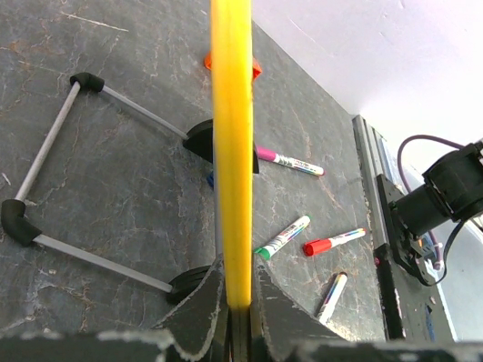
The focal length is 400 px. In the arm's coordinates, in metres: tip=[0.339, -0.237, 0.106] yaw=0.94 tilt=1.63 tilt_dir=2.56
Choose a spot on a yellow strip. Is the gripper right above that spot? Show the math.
Yellow strip: at (225, 90)
Going straight down, the gripper lands at: (128, 353)
Error right in the image ≈ -0.055 m, ignoring height (the point only appears right of the landing spot because of the viewpoint)
Error up in the image ≈ -0.037 m, ignoring height (the point only appears above the landing spot because of the viewpoint)
Image right, in the arm's axes = (cos(yaw), sin(yaw)) = (cos(0.94), sin(0.94)) = (0.590, 0.808)
Image up, in the arm's axes = (-sin(yaw), cos(yaw)) = (-0.808, 0.590)
Move = error right × image right + error up × image up = -0.055 × (0.590, 0.808) + (-0.037) × (-0.808, 0.590) = (-0.003, -0.066) m
Target = tip + move = (0.339, -0.237) + (-0.003, -0.066) = (0.336, -0.303) m
Distance to move = √((-0.003)² + (-0.066)²) = 0.066 m
Lined up (within 0.02 m)? 0.066 ≥ 0.02, so no
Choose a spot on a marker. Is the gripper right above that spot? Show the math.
Marker: at (292, 231)
Going straight down, the gripper lands at: (128, 353)
Error right in the image ≈ 0.131 m
Error up in the image ≈ 0.154 m
Image right, in the arm's axes = (cos(yaw), sin(yaw)) = (cos(0.94), sin(0.94)) = (0.590, 0.808)
Image up, in the arm's axes = (-sin(yaw), cos(yaw)) = (-0.808, 0.590)
Move = error right × image right + error up × image up = 0.131 × (0.590, 0.808) + 0.154 × (-0.808, 0.590) = (-0.047, 0.197) m
Target = tip + move = (0.339, -0.237) + (-0.047, 0.197) = (0.292, -0.040) m
Distance to move = √((-0.047)² + 0.197²) = 0.203 m
Lined up (within 0.02 m)? 0.203 ≥ 0.02, so no
